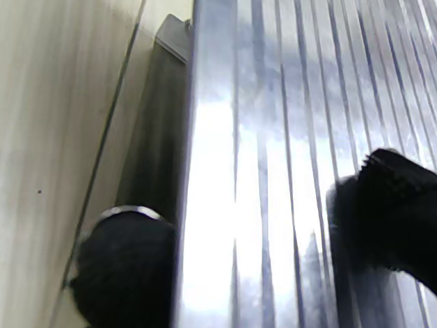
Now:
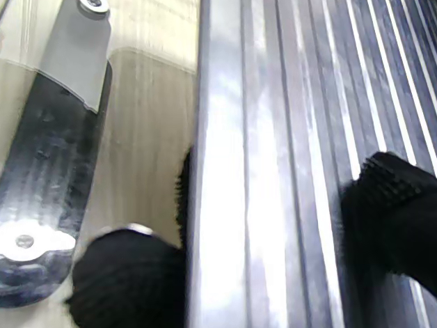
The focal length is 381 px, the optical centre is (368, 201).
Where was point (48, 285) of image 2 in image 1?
hidden
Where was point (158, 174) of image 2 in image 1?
hidden
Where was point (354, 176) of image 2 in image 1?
moved
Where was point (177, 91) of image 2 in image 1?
hidden
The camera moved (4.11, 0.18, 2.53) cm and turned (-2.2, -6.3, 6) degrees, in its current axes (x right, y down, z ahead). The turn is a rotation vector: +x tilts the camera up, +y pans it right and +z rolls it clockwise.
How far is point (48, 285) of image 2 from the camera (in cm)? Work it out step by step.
Same point in image 1: hidden, so can't triangulate
Estimated depth ~ 11.3 cm
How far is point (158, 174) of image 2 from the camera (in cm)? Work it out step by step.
Same point in image 1: hidden, so can't triangulate
Estimated depth ~ 16.6 cm
